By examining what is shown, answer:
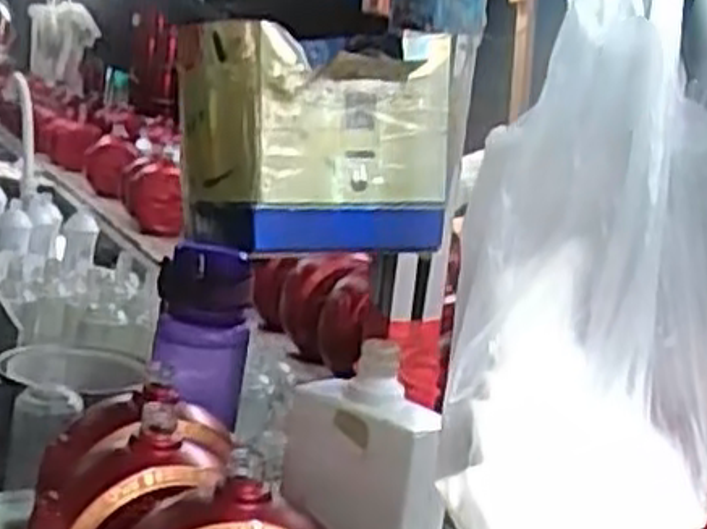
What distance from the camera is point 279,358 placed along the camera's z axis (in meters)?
1.016

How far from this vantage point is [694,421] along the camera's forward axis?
54.1cm

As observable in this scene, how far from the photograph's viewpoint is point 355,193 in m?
0.663

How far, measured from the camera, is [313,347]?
1300 mm

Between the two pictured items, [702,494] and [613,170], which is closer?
[613,170]

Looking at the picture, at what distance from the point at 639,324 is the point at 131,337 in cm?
76.8

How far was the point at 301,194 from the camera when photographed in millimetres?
659

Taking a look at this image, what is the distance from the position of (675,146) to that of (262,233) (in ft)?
0.823

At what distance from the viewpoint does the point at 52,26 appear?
7.365ft

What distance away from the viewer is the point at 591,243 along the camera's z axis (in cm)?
49.5

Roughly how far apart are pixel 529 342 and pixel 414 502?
188mm

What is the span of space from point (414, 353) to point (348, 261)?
555 mm

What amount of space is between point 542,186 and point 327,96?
7.37 inches

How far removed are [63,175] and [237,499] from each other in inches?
95.55

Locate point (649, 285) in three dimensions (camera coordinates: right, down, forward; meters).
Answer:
(0.136, 0.010, 0.487)

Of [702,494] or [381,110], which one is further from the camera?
[381,110]

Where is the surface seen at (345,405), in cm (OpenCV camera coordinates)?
(-0.5, 8.9, 67.8)

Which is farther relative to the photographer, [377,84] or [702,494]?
[377,84]

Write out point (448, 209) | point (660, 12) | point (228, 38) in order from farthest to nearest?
point (448, 209), point (228, 38), point (660, 12)

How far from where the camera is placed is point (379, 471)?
0.656 meters

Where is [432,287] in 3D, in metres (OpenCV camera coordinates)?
(0.055, 0.016, 0.734)

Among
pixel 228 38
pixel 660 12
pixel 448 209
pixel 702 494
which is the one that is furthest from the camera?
pixel 448 209

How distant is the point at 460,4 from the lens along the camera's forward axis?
29.39 inches
